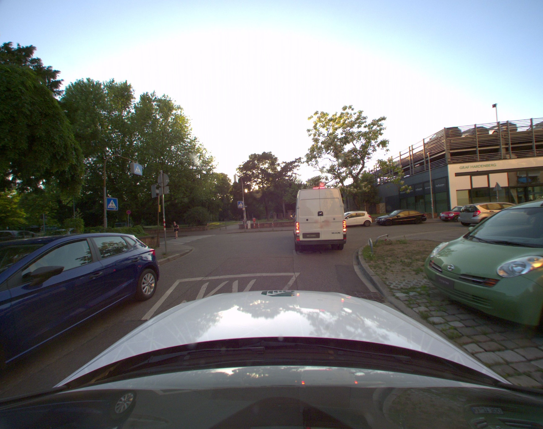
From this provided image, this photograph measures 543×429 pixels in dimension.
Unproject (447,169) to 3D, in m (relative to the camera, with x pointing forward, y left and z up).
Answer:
(22.07, -18.67, 4.66)

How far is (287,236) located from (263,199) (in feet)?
87.0

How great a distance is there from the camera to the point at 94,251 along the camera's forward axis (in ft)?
10.2

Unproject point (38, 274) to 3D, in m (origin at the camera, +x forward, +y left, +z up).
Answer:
(2.24, 2.61, -0.66)

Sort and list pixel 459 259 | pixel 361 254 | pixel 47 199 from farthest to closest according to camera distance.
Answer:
pixel 47 199 → pixel 361 254 → pixel 459 259

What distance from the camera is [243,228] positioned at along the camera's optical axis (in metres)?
24.8

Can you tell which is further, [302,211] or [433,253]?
[302,211]

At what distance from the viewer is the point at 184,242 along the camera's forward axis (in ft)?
50.8

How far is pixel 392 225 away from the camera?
19.0m

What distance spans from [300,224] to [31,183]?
549 inches

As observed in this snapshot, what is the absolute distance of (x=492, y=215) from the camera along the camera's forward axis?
11.9 ft

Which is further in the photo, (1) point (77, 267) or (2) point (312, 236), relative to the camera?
(2) point (312, 236)

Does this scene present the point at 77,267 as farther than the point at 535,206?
No

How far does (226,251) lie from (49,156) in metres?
6.30

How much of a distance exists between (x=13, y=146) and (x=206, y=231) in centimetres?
1992

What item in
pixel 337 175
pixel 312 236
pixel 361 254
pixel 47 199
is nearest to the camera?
pixel 361 254

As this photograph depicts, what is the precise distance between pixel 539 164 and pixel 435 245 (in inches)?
1182

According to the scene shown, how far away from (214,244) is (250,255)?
545cm

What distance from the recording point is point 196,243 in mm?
14289

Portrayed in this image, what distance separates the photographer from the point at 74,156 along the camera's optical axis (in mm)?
6073

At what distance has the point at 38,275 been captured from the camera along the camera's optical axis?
2.24m

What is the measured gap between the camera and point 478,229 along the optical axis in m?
3.63

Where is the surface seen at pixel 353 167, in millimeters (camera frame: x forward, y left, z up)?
(22537, -8674, 5018)
